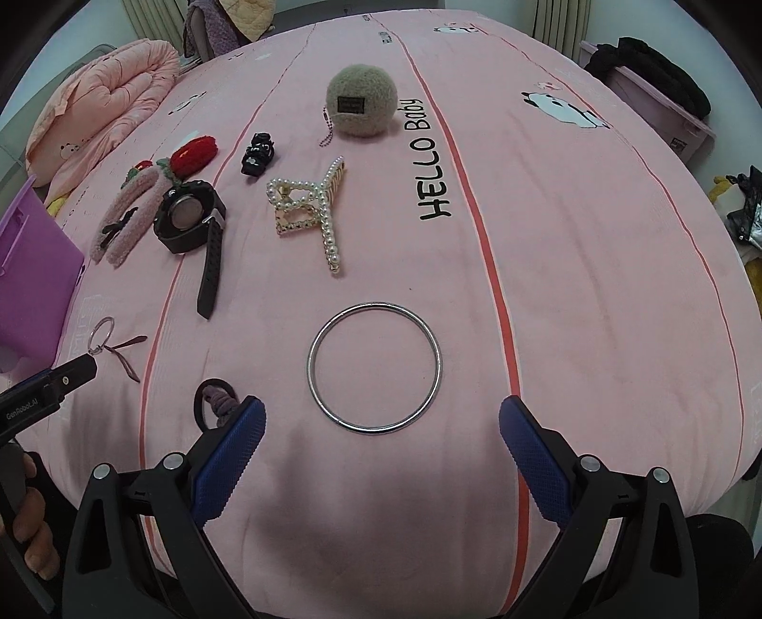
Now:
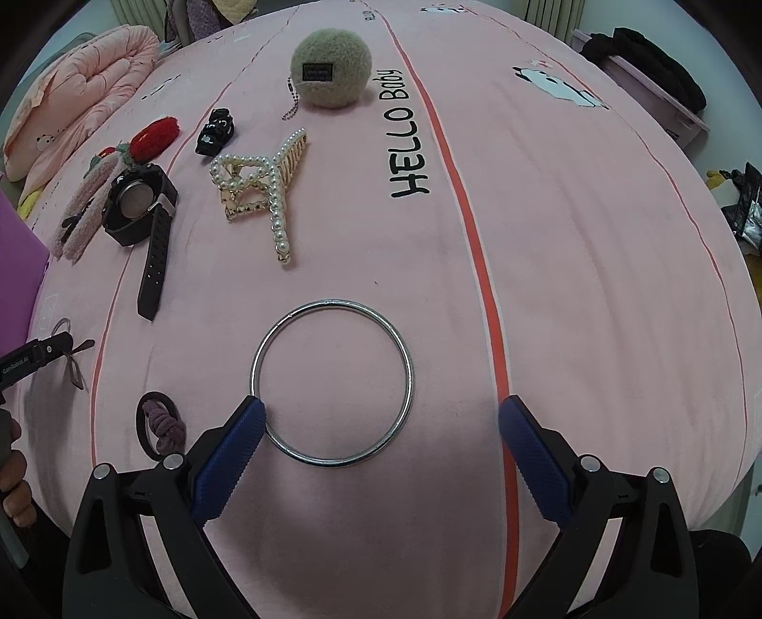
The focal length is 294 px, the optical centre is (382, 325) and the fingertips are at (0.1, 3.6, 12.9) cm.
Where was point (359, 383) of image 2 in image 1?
[398, 367]
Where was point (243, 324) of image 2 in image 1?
[299, 321]
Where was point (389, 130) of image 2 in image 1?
[415, 159]
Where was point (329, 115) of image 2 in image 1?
[362, 143]
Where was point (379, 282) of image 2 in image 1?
[413, 288]
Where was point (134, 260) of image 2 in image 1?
[187, 266]
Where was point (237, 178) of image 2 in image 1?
[288, 199]
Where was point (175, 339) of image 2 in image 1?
[233, 334]
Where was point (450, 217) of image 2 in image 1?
[470, 236]
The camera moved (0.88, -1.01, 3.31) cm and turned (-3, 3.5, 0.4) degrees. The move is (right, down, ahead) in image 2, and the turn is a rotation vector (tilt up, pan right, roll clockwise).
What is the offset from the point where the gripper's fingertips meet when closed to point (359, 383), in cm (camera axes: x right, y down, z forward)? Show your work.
In image 1: (398, 367)
Lens distortion: small
With the camera's turn undone = (398, 367) rotated by (3, -3.5, -0.4) degrees = (380, 351)
Shift in y = 351 - 383 = -32 px
Pixels from centre = 351 - 325 = 26 px
Depth = (focal length * move down - pixels from centre * move ahead) / shift = (294 * (-1.01) - 26 * 3.31) / (-32) = (-296.94 - 86.06) / (-32) = -383 / (-32) = 12.0 cm
Right of the camera = (x - centre x) * depth / focal length = (359 - 382) * 12.0 / 294 = -0.9 cm
Down from the camera = (y - centre y) * depth / focal length = (383 - 325) * 12.0 / 294 = 2.4 cm
Offset = (right, down, depth) - fingertips = (-0.9, 2.4, 12.0) - (0.1, 3.6, 12.9) = (-1.0, -1.2, -0.9) cm
Between the fingers? maybe
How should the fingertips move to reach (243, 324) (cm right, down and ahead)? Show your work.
In image 1: (299, 321)
Lens distortion: too large to triangulate
Depth: about 13.5 cm
Right of the camera: about -6.9 cm
Down from the camera: about -0.1 cm
Offset = (right, down, depth) - fingertips = (-6.9, -0.1, 13.5) - (0.1, 3.6, 12.9) = (-7.0, -3.7, 0.6) cm
Between the fingers? no
